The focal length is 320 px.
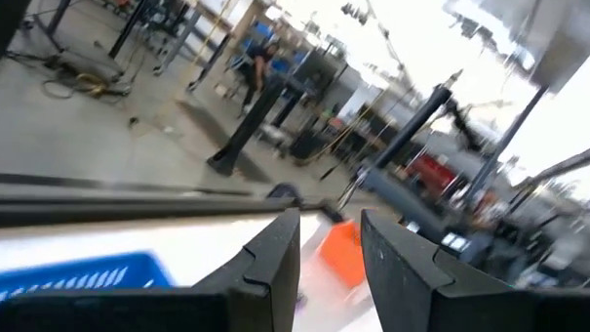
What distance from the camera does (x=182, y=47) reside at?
4516 mm

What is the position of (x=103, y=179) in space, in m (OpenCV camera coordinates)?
(-1.092, 0.075, 1.820)

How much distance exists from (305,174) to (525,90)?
2.948 m

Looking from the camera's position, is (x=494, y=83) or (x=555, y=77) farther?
(x=494, y=83)

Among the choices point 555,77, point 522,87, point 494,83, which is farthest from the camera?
point 494,83

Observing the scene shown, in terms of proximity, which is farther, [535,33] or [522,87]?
[522,87]

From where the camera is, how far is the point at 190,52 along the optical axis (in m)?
4.609

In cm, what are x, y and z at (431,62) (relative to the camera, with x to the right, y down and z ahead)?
(179.5, -136.6, 409.0)

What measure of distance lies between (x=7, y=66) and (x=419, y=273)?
2.918 metres

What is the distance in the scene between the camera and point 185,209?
0.419 meters

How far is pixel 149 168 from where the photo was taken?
223.3 cm

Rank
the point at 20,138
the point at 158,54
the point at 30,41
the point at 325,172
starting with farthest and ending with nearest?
the point at 325,172 > the point at 158,54 > the point at 30,41 > the point at 20,138

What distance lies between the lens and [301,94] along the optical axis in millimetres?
3966

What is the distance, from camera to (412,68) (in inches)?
167.24

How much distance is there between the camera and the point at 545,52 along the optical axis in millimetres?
2967

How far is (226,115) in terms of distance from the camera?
468.7 cm

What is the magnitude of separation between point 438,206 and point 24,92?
2.483 meters

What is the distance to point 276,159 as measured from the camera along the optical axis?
449.7 cm

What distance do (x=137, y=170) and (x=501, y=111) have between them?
12.302 feet

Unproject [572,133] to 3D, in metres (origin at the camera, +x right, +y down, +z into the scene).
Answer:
(2.822, -0.333, 3.100)

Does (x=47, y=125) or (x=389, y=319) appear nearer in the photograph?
(x=389, y=319)

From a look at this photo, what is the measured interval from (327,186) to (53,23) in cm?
378.0

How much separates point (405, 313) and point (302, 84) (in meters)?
4.219
